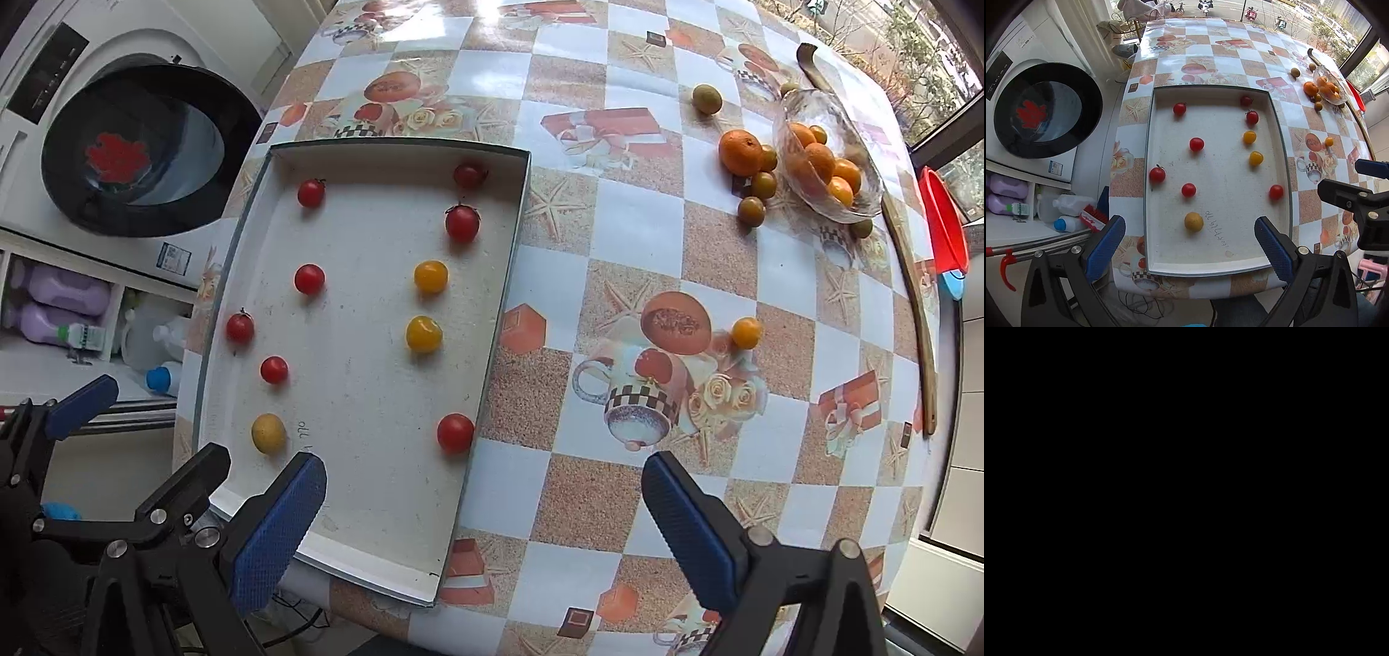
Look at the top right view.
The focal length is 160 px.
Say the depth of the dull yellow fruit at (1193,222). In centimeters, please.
19.5 cm
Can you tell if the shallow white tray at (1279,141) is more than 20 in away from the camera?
no
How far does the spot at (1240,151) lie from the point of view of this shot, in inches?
9.4 in
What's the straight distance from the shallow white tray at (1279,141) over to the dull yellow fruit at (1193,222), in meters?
0.184 m
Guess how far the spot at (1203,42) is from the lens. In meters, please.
0.307 m
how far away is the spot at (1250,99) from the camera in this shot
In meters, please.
0.245 m
